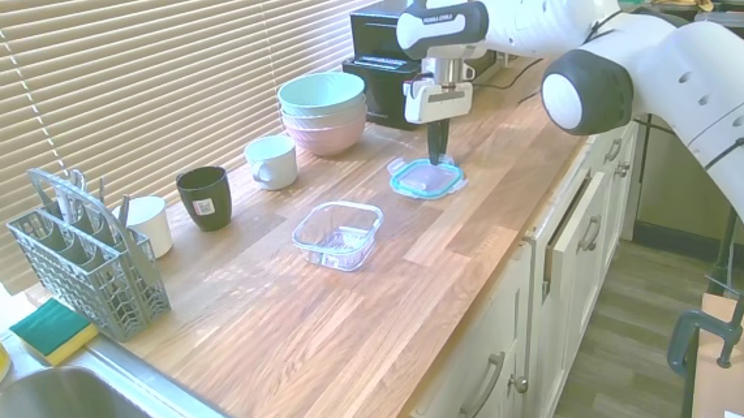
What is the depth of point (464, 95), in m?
1.107
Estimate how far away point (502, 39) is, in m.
0.737
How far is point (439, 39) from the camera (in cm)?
81.7
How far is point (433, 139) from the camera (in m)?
1.068
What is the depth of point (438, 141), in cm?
106.6
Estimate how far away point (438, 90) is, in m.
1.023
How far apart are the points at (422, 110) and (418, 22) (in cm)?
19.1
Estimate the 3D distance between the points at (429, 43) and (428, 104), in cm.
18.1
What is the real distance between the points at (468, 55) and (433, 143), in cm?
22.0
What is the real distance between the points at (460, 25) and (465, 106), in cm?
35.8
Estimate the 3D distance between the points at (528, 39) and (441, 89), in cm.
33.9
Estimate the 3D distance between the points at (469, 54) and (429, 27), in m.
0.125
